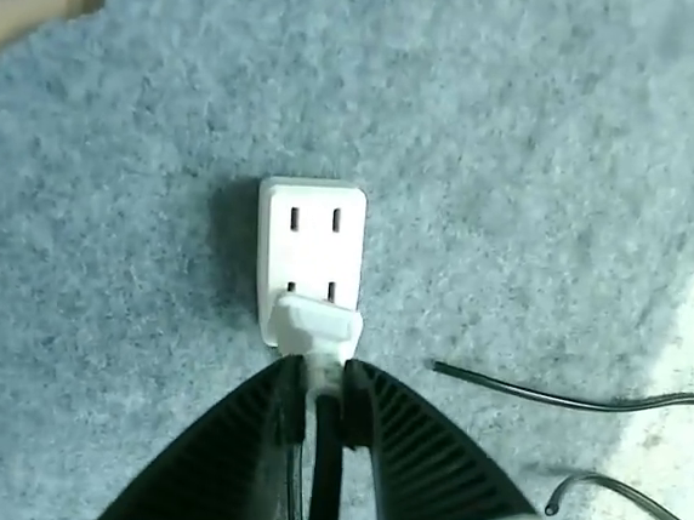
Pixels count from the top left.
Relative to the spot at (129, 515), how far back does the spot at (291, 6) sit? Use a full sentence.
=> Measured from the camera, the spot at (291, 6) sits behind the spot at (129, 515) by 77 millimetres.
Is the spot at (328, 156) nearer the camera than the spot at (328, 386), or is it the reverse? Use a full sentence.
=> Comparing the spot at (328, 156) with the spot at (328, 386), the nearer to the camera is the spot at (328, 386).
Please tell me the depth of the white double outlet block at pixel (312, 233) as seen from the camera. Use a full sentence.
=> The distance from the camera to the white double outlet block at pixel (312, 233) is 156 millimetres.
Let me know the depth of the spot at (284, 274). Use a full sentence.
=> Looking through the camera, the spot at (284, 274) is about 157 millimetres away.
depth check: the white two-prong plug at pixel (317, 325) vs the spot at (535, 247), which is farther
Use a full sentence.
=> Of the pair the white two-prong plug at pixel (317, 325) and the spot at (535, 247), the one farther out is the spot at (535, 247).
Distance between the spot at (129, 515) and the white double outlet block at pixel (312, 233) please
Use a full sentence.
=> A straight line from the spot at (129, 515) to the white double outlet block at pixel (312, 233) would be 90 millimetres long.
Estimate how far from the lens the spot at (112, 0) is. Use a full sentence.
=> Along the camera's viewing axis, the spot at (112, 0) is 147 millimetres out.
